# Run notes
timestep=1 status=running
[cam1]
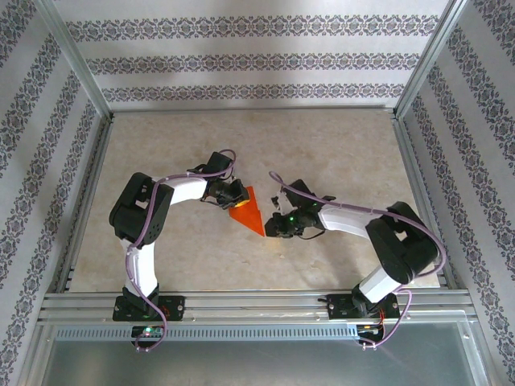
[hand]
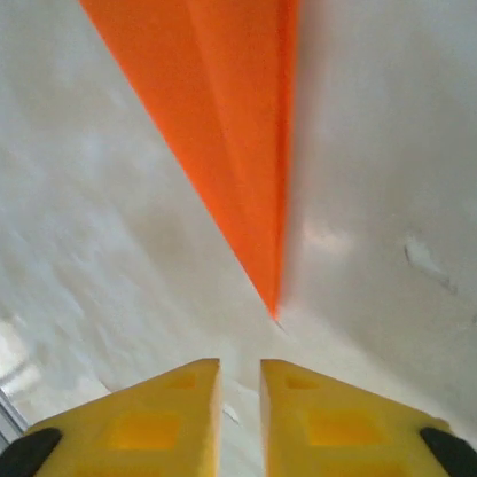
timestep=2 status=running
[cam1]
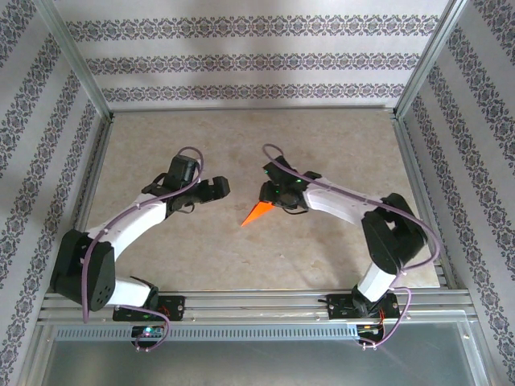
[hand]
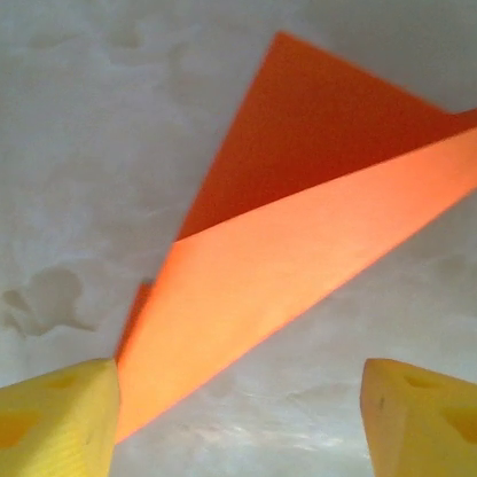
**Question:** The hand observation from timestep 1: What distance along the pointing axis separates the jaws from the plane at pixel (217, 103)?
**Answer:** 4.3 centimeters forward.

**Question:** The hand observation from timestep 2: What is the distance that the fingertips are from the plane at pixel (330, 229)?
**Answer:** About 5.5 centimeters from the plane at pixel (330, 229).

